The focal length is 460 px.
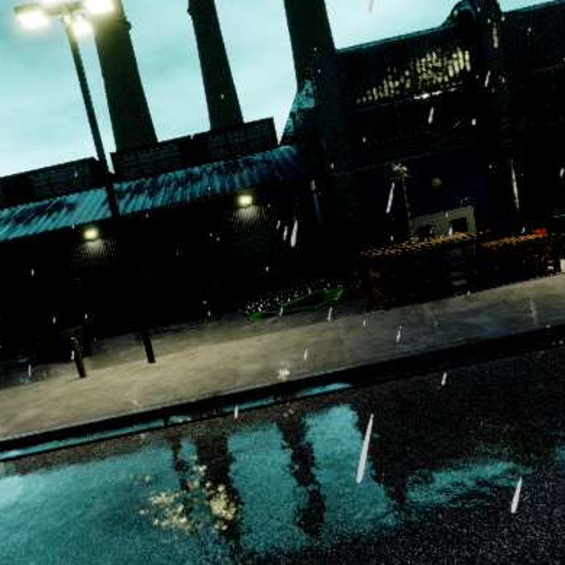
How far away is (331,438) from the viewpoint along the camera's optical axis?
6582 millimetres

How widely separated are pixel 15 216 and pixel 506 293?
2434cm

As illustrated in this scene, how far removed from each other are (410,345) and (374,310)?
18.1ft

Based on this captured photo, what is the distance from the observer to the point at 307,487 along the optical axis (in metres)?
5.35

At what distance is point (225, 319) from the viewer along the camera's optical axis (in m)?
20.1

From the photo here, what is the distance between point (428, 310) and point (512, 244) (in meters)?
3.78

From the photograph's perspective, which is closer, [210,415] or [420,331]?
[210,415]

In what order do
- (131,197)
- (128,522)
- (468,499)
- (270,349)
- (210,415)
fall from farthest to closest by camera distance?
(131,197) → (270,349) → (210,415) → (128,522) → (468,499)

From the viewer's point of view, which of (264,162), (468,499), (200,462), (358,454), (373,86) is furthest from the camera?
(264,162)

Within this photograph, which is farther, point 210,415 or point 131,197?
point 131,197

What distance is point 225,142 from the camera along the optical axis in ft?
101

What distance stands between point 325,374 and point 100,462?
4.27 metres

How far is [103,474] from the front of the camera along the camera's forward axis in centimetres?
669

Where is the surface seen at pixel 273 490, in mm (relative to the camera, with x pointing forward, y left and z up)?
(5415, 128, -2511)

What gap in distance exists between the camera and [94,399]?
10.2 m

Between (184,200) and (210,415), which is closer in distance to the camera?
(210,415)

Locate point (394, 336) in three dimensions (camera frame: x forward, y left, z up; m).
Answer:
(10.67, -2.49, -1.27)

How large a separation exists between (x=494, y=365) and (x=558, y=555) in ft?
16.1

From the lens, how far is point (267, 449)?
6.56 m

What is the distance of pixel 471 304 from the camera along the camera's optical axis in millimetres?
12489

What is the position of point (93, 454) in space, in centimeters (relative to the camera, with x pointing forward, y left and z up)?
(758, 328, -298)

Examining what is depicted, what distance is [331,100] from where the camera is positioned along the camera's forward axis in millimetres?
20729

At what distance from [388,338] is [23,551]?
26.3ft
